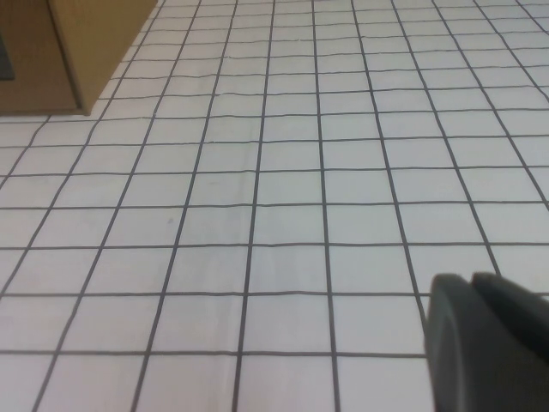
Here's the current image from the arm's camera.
How far does the surface at (261, 273) lie from the point of view of this shot?
Options: 11.9 inches | 4.6 inches | 7.4 inches
11.9 inches

Would you say the surface at (244, 394) sits under 5.6 inches away from the camera?
Options: Yes | No
No

Who's farther from the camera here, the surface at (331, 206) or the surface at (375, 336)?
Options: the surface at (331, 206) | the surface at (375, 336)
the surface at (331, 206)

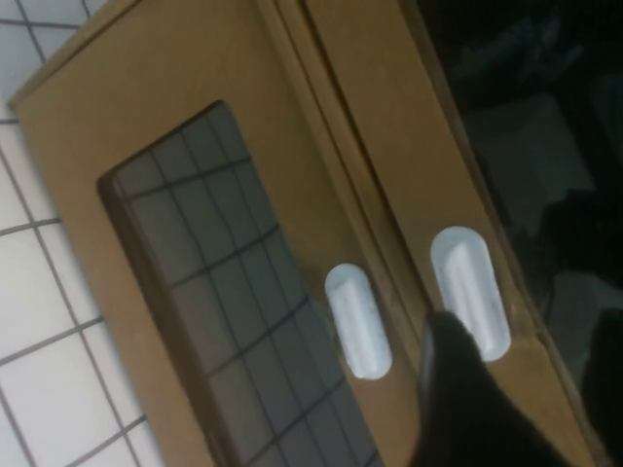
How far does the surface at (165, 107) lie from the point of view of this shot?
Options: 8.6 inches | 2.3 inches | 4.5 inches | 16.6 inches
8.6 inches

Would you say the surface at (108, 329) sits under 4.3 inches away from the camera?
Options: No | Yes
No

Who's farther from the camera here, the surface at (208, 104) or the surface at (56, 260)?
Options: the surface at (208, 104) | the surface at (56, 260)
the surface at (56, 260)

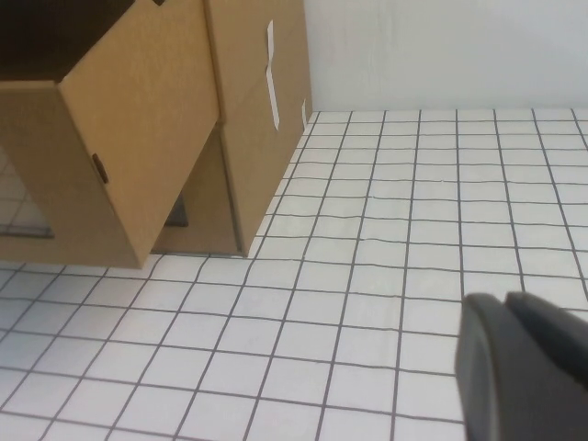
How far does the surface at (434, 163) lie from the point of view of this shot?
Options: 25.7 inches | 3.1 inches | 6.3 inches | 12.7 inches
25.7 inches

Would you say the surface at (501, 75) sits under 16 inches away from the camera?
Options: Yes | No
No

Who's farther from the camera here, the surface at (166, 383) or the surface at (579, 135)?
Options: the surface at (166, 383) | the surface at (579, 135)
the surface at (579, 135)

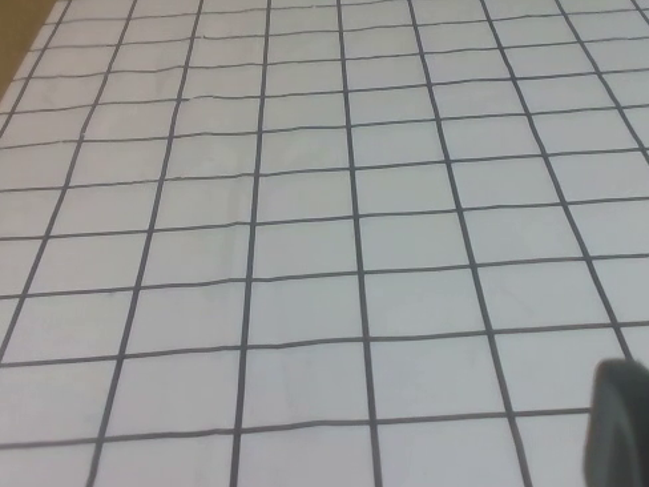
How far does the surface at (29, 177) lie from the point of view of this shot?
Options: 26.8 inches | 44.5 inches | 16.2 inches | 73.7 inches
16.2 inches

Would you say the surface at (478, 212) sits under 30 inches away from the camera?
Options: No | Yes
Yes

Who's farther from the camera here, the surface at (274, 437) or the surface at (226, 153)?
Options: the surface at (226, 153) | the surface at (274, 437)
the surface at (226, 153)

